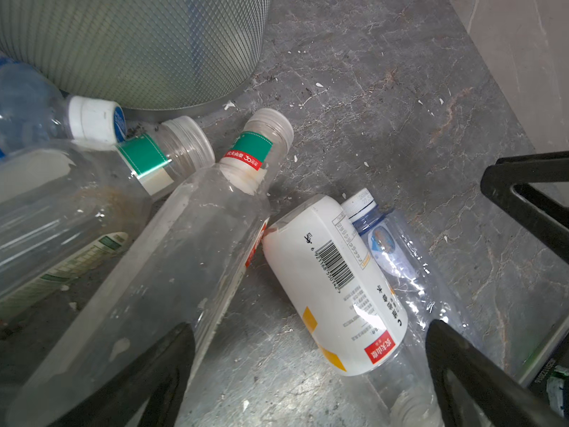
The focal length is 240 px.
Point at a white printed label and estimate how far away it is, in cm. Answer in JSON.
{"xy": [324, 265], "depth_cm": 14.7}
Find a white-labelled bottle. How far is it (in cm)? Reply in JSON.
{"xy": [174, 279], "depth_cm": 12.5}
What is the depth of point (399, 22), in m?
0.391
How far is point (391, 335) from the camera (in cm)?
14.9
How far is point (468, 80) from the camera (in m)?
0.414
